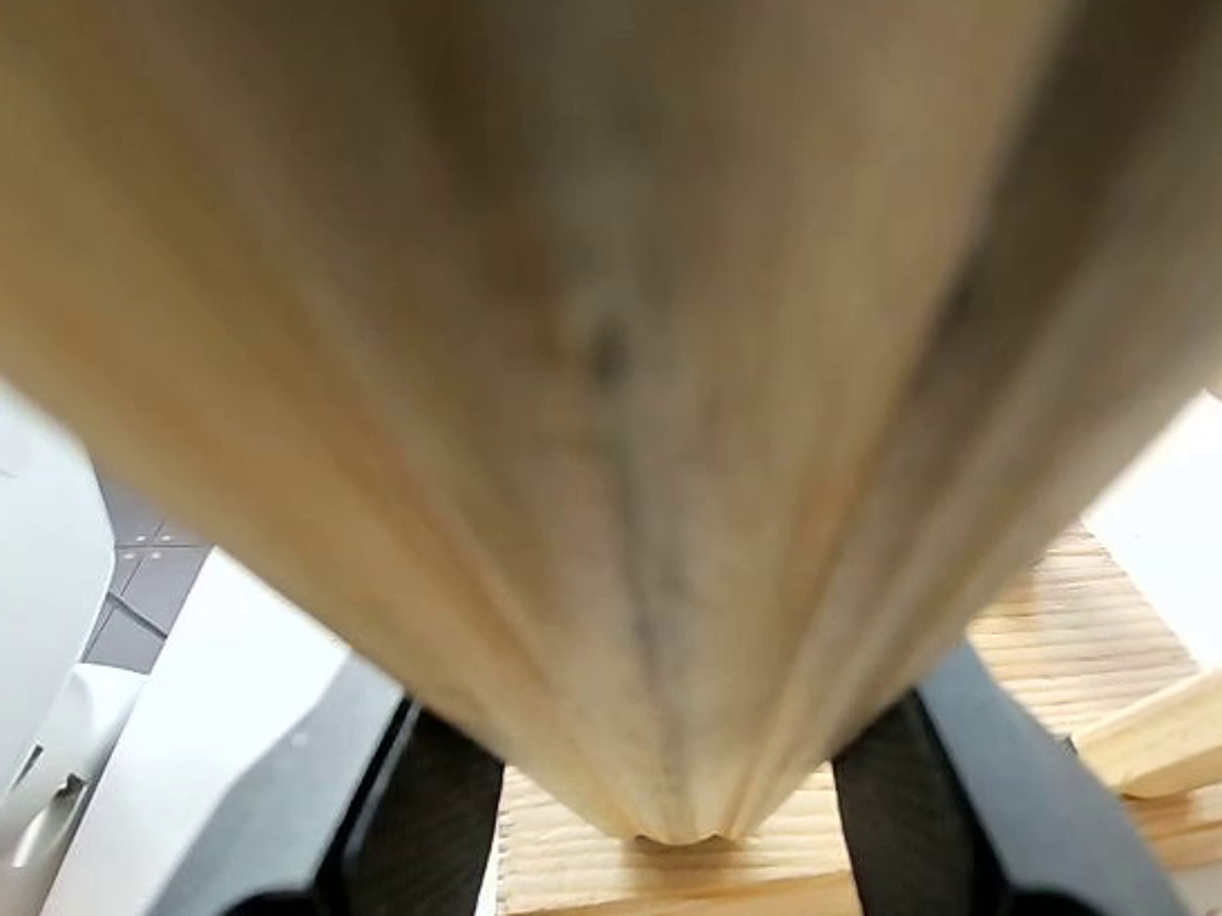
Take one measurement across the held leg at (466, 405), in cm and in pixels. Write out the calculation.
Physical size ≈ 7.6 cm
Endpoints: (39, 405), (1182, 405)
Size in pixels = 1182 - 39 = 1143 px
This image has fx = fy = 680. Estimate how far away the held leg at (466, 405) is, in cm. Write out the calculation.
Depth = focal length · physical size / size in pixels = 680 · 7.6 / 1143 = 4.5 cm
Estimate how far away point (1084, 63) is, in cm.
3.5
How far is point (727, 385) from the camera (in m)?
0.045
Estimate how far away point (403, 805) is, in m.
0.063
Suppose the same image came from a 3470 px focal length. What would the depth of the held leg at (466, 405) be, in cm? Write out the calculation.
Depth = focal length · physical size / size in pixels = 3470 · 7.6 / 1143 = 23.1 cm
